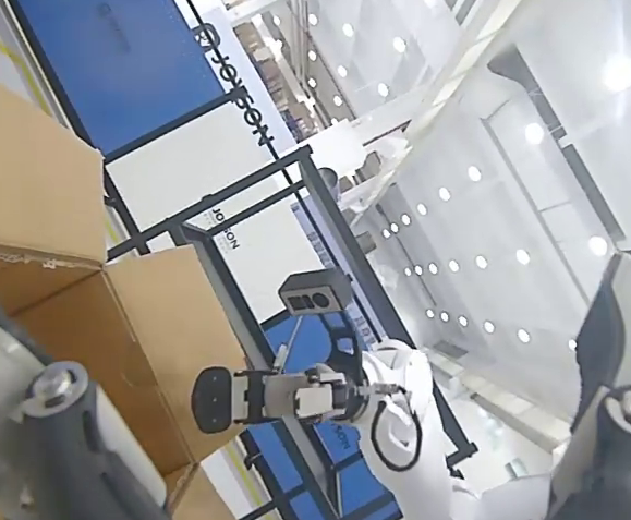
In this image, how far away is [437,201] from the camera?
264.16 inches

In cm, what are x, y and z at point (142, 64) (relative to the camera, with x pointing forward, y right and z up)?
(333.5, -110.2, 124.1)

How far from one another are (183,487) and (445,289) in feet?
21.957

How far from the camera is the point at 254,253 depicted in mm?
3377

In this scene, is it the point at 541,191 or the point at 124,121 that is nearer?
the point at 124,121

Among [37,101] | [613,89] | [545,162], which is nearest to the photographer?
[37,101]

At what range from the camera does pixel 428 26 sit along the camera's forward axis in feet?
18.156

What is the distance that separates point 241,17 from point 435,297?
4.170 metres

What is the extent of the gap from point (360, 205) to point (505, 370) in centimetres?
288.3

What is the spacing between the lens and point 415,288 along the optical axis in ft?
22.670

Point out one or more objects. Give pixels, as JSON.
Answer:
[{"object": "box", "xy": [176, 331]}]

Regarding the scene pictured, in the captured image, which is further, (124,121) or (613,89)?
(613,89)

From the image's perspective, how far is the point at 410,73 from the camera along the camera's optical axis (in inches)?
239.50

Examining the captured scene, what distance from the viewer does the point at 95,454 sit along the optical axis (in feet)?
0.248

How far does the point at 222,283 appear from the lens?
1405mm

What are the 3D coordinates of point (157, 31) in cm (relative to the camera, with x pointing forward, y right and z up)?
(332.7, -101.0, 146.0)

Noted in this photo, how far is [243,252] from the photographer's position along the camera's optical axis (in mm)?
3374

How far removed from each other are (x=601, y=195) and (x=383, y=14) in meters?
3.216
